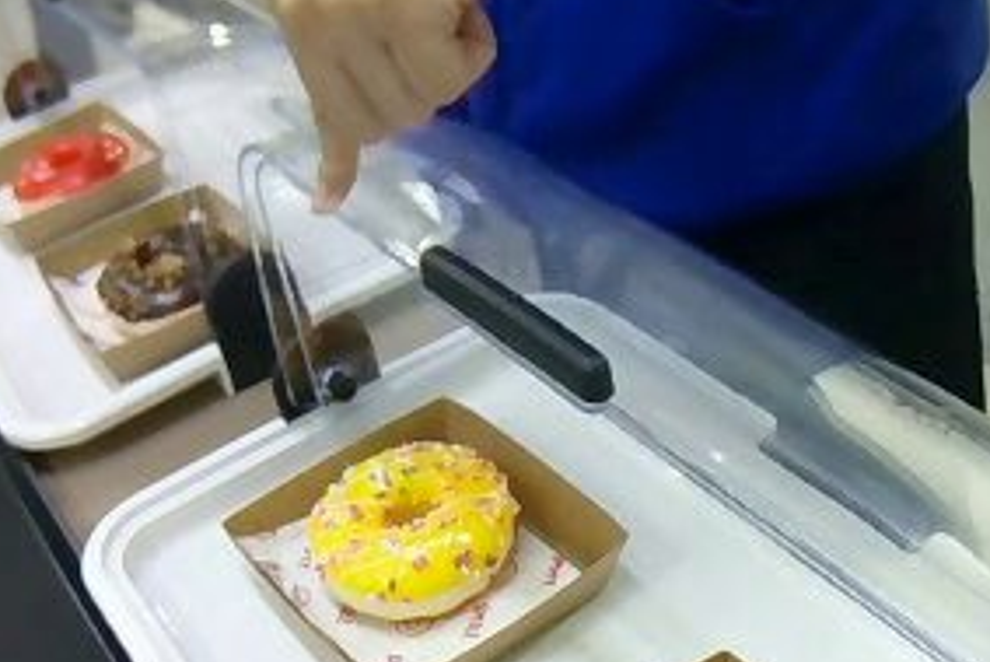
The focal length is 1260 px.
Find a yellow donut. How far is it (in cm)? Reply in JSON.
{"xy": [414, 523], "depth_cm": 54.8}
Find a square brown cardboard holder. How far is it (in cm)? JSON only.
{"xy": [561, 516], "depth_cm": 56.6}
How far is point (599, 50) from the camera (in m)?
0.68
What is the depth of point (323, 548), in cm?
54.6
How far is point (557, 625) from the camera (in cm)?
54.5
